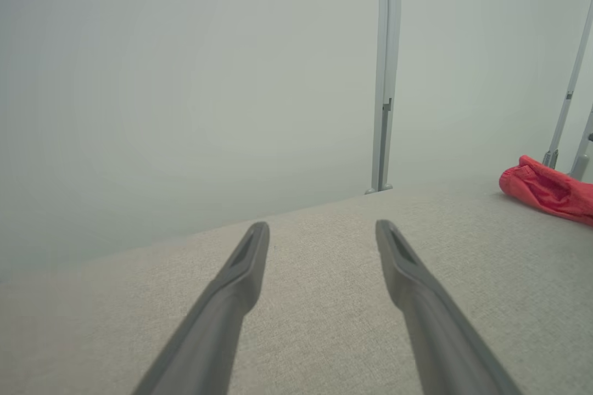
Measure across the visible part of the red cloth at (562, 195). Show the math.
Physical size ≈ 5.5 cm
Endpoints: (555, 215), (569, 177)
Size in pixels = √((569 - 555)² + (215 - 177)²) = 40 px
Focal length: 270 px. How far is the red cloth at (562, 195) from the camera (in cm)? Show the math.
Depth = focal length · physical size / size in pixels = 270 · 5.5 / 40 = 37.1 cm
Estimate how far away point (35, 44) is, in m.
0.417
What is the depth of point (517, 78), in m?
0.923
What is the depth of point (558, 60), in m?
0.975
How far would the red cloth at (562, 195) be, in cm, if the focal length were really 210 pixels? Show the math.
Depth = focal length · physical size / size in pixels = 210 · 5.5 / 40 = 28.9 cm
